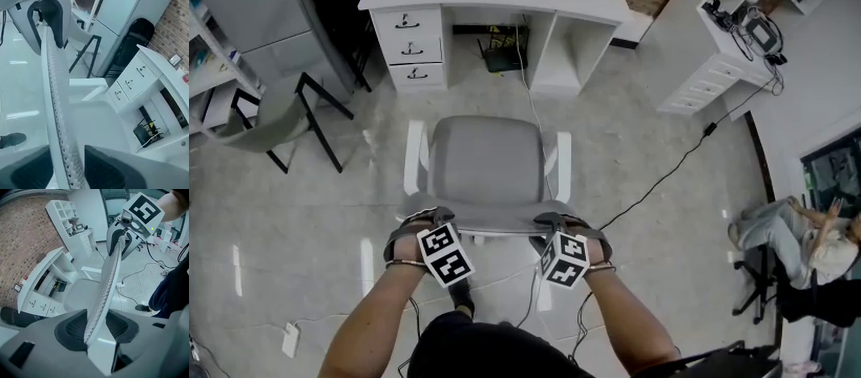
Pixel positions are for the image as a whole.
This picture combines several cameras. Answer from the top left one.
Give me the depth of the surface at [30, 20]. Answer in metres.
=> The camera is 0.12 metres from the surface at [30, 20].
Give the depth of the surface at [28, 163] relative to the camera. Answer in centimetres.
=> I'd estimate 6 centimetres.
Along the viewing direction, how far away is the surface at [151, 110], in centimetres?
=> The surface at [151, 110] sits about 138 centimetres away.
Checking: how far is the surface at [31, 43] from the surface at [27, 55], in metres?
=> Around 1.41 metres, point to point.
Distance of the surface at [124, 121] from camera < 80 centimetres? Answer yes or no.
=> no
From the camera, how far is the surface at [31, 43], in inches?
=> Depth: 6 inches.
